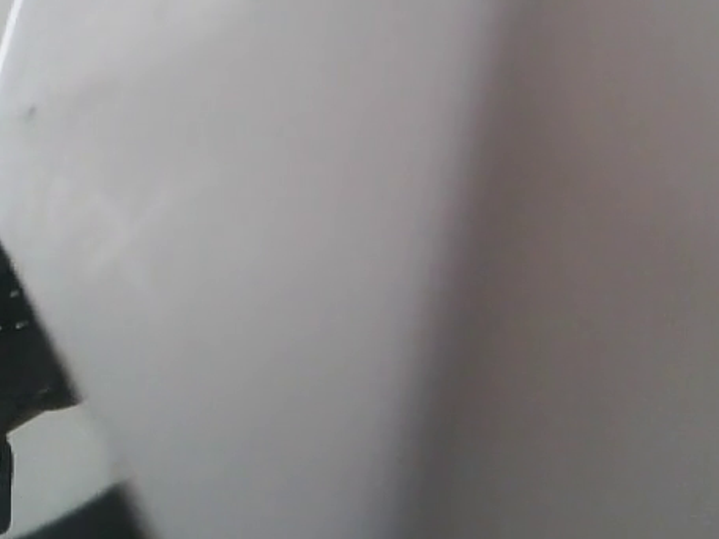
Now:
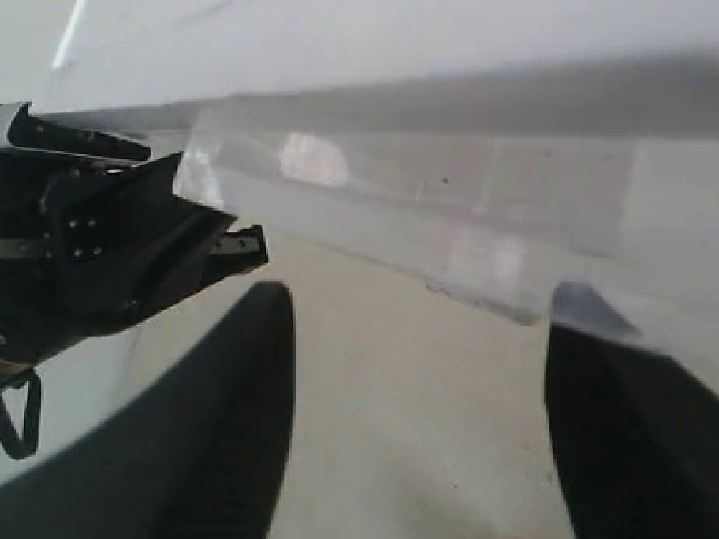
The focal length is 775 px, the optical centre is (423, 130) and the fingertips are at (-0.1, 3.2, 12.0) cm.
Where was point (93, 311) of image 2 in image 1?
[19, 393]
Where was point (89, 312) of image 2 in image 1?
[16, 394]
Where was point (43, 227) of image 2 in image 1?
out of view
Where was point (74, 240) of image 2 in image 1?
out of view
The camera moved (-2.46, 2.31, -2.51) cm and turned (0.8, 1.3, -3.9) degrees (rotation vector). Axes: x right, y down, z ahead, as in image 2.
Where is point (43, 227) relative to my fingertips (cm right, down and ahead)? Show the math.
Same point in image 1: out of view, so can't triangulate
Depth by eye ≈ 31.7 cm
Right of the camera ≈ -15.4 cm
Down from the camera ≈ 3.9 cm
Offset = (right, down, depth) - fingertips = (-15.4, 3.9, 31.7) - (-0.1, 3.2, 12.0) = (-15.3, 0.7, 19.7) cm
Is that point where the fingertips would close? no
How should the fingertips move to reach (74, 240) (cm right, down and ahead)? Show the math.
Same point in image 1: out of view, so can't triangulate
Depth by eye ≈ 31.3 cm
Right of the camera ≈ -13.9 cm
Down from the camera ≈ 4.4 cm
Offset = (right, down, depth) - fingertips = (-13.9, 4.4, 31.3) - (-0.1, 3.2, 12.0) = (-13.8, 1.2, 19.3) cm
Is that point where the fingertips would close? no
